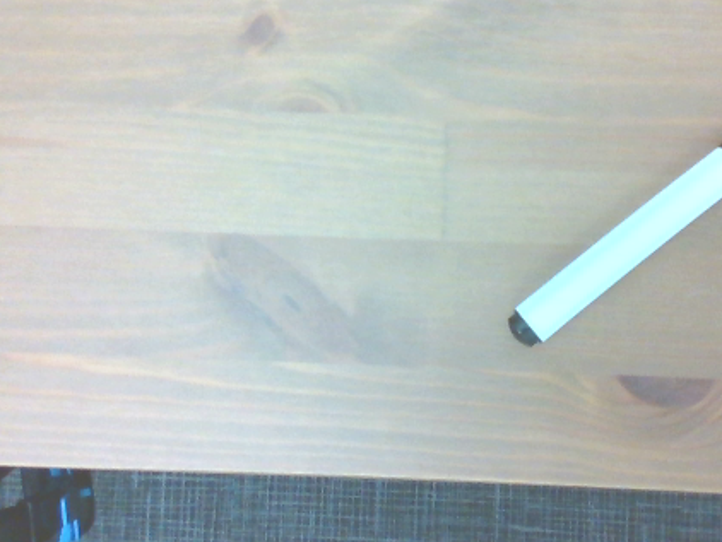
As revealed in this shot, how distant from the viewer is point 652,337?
0.366 meters

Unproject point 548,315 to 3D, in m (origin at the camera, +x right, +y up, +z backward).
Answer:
(0.064, -0.015, -0.351)

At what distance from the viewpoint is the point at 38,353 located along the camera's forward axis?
380mm

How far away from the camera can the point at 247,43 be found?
0.375 m

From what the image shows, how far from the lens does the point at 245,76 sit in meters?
0.375

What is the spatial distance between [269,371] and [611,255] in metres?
0.128

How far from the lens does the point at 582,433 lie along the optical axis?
1.206 ft

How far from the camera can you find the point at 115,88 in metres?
0.378

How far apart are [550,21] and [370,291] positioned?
4.60 inches

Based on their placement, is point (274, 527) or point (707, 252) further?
point (274, 527)

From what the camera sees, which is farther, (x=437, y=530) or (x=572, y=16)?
(x=437, y=530)

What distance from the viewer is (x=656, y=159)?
0.365m

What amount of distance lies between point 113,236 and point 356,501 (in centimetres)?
65.7

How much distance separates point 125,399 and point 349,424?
81mm

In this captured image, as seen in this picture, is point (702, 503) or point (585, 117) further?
point (702, 503)

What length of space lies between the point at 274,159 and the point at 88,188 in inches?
2.65

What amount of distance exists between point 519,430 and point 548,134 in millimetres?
107

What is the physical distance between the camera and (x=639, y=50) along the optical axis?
1.199 feet

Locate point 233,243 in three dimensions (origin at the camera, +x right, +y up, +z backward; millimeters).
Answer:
(-46, 10, -375)

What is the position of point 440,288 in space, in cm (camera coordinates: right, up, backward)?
(2.9, -0.6, -37.0)

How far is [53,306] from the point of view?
0.379 metres
